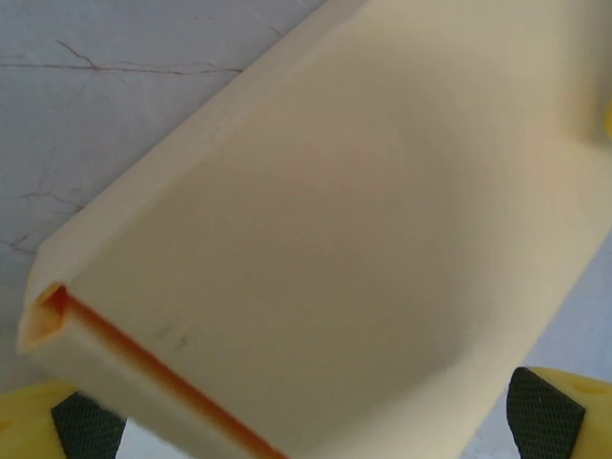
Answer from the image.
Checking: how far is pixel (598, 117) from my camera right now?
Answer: 117 mm
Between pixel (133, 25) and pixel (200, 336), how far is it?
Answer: 66 mm
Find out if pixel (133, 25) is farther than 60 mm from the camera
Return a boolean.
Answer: True
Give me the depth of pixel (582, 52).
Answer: 110 mm
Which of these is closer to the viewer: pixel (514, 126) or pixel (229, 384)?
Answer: Pixel (229, 384)
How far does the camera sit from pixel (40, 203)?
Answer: 86 mm
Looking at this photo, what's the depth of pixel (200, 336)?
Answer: 72 mm
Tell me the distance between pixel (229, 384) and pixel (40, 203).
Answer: 53 mm
